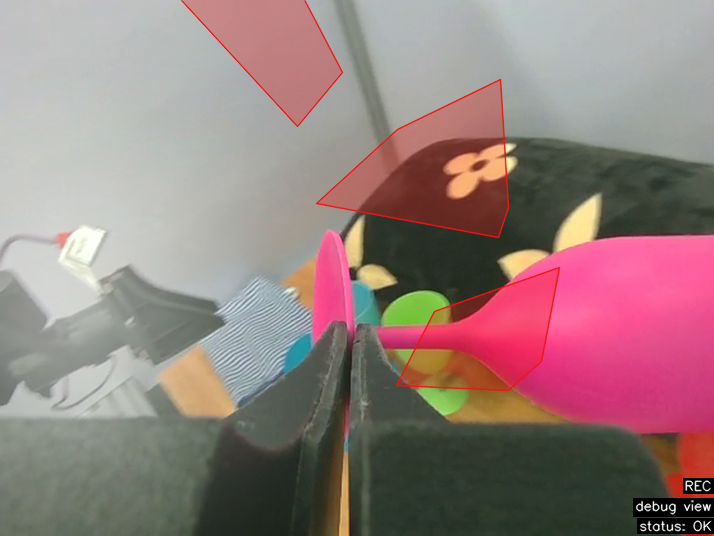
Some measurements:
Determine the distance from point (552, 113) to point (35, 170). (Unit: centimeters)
My estimate is 80.9 cm.
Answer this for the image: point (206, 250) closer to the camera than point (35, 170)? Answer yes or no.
no
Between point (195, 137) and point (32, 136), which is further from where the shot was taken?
The more distant is point (195, 137).
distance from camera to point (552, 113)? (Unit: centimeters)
79.3 cm from the camera.
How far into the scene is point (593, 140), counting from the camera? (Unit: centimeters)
Depth: 76.5 cm.
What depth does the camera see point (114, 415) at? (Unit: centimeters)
About 89.1 cm.
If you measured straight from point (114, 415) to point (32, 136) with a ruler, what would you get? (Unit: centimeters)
About 48.1 cm, straight-line.
